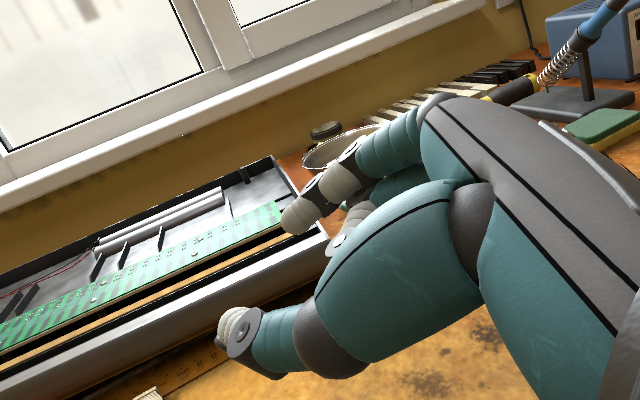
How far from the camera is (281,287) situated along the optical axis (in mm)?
398

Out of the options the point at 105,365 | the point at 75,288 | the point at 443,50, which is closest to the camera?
the point at 105,365

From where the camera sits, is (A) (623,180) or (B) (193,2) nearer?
(A) (623,180)

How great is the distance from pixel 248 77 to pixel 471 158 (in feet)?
2.98

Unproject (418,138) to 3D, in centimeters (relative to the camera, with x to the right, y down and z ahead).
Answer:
(2.7, -1.7, 12.3)

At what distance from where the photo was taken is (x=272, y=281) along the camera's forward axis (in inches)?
15.52

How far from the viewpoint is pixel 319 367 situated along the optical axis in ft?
0.30

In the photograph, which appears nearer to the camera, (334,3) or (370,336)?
(370,336)

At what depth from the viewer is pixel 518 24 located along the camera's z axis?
965 millimetres

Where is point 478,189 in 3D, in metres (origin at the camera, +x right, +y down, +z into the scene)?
(0.027, -0.002, 0.079)

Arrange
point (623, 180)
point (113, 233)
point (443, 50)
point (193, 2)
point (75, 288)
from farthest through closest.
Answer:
1. point (443, 50)
2. point (193, 2)
3. point (113, 233)
4. point (75, 288)
5. point (623, 180)

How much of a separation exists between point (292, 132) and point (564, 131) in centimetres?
83.7

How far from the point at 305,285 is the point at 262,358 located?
335mm

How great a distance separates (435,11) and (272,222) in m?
0.61

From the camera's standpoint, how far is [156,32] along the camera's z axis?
7.783 ft

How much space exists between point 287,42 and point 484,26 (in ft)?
1.35

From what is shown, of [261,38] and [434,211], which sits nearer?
[434,211]

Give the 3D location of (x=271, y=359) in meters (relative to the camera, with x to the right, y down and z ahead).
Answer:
(-0.011, 0.038, 0.108)

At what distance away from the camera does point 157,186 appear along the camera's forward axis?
2.869 ft

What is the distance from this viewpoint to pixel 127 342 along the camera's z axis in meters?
0.38

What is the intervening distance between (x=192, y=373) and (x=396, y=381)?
6.98 inches

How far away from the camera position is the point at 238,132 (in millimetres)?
884

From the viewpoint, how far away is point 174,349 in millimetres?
414
